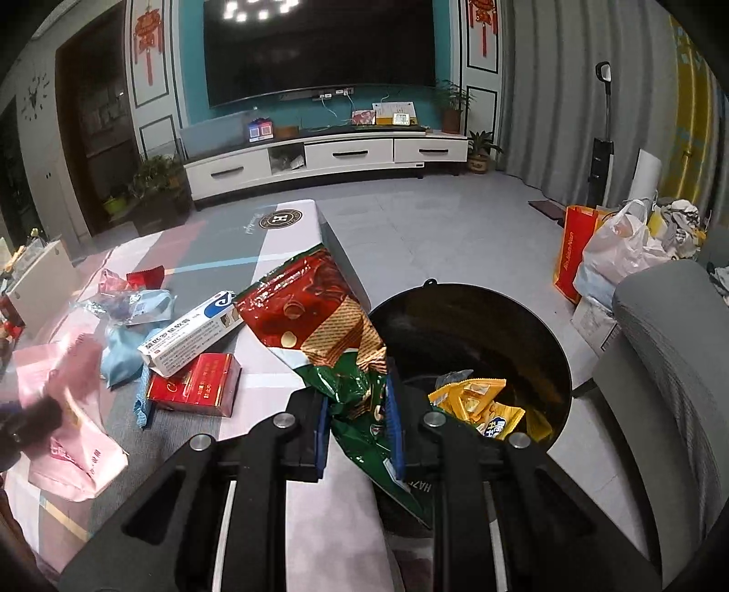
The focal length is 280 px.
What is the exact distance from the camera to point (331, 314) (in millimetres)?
111

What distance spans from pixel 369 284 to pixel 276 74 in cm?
167.8

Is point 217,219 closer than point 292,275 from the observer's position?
No

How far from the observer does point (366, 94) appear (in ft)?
5.573

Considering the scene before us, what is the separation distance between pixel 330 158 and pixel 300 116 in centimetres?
45.7

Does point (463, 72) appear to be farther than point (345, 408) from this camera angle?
Yes

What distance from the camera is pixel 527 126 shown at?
1735 millimetres

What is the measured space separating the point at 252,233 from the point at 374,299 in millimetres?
568

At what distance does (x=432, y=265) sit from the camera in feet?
3.622

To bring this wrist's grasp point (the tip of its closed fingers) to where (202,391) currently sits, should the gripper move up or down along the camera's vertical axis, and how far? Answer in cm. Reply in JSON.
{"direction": "down", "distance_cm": 4.6}

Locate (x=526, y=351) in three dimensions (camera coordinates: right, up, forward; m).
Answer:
(0.198, -0.066, 0.291)

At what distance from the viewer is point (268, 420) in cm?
7.6

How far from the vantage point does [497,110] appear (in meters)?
1.881

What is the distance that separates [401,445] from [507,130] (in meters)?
2.764

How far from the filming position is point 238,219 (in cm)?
51.6

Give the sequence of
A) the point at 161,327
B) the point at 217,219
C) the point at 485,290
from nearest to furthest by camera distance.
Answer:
the point at 161,327 < the point at 485,290 < the point at 217,219

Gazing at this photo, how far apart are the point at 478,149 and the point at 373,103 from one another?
0.972 m

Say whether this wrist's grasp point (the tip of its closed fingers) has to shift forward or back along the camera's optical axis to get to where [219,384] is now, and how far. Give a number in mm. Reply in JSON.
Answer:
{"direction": "forward", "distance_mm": 83}

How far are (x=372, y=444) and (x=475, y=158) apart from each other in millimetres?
2485

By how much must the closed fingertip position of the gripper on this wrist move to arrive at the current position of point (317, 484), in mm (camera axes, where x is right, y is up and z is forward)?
(-33, -102, 42)

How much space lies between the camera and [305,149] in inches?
64.92

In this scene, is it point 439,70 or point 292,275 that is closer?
point 292,275

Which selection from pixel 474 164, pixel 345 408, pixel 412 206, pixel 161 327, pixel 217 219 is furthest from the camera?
pixel 474 164

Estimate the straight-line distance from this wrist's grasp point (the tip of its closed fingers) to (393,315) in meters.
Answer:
0.180

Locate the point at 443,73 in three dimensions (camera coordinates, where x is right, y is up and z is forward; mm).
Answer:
(651, 1775, 1642)

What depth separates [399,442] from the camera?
0.236 feet

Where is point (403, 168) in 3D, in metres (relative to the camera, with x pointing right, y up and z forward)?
(0.313, 0.939, 1.903)
